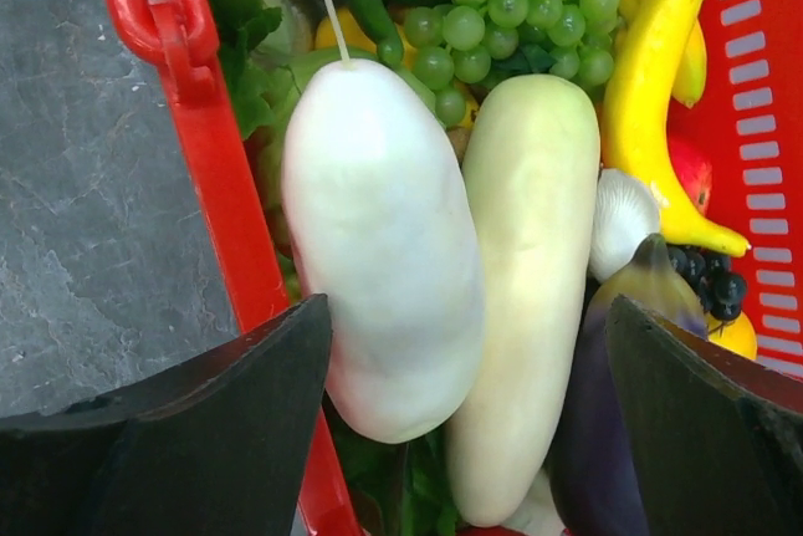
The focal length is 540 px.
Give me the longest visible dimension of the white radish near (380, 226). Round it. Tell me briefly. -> The longest visible dimension of the white radish near (380, 226) is 11 cm.
